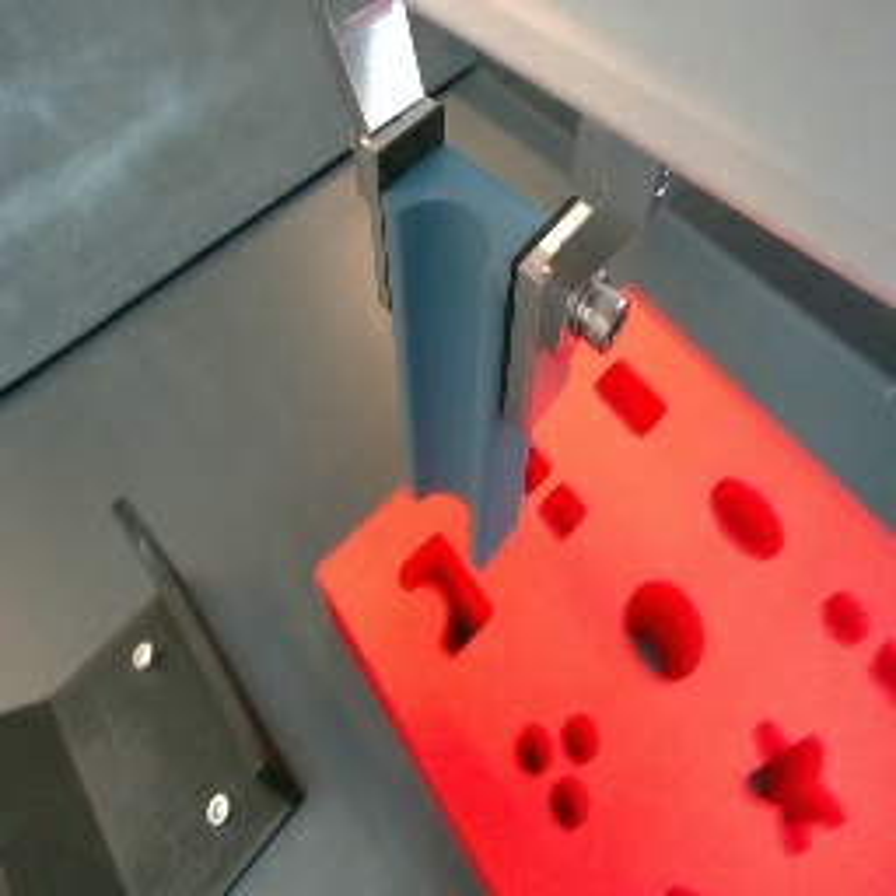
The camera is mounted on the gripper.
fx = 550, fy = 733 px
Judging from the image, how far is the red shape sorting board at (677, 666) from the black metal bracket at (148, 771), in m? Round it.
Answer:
0.26 m
